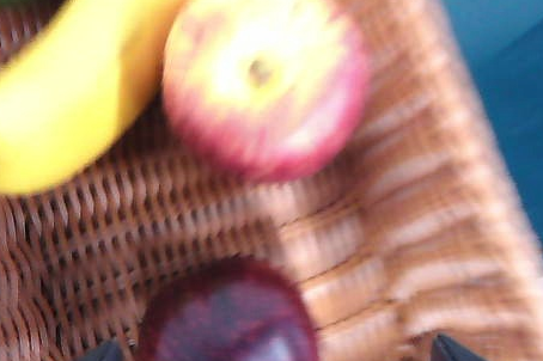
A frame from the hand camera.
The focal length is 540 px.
<question>Copying the photo's arrangement of the banana and the red apple onto a shelf, which side would the red apple occupy, right or left?</question>
<answer>right</answer>
<question>If the robot pushed the banana sideways toward the plum, would it push to the right or left, as seen by the camera?</question>
<answer>right</answer>
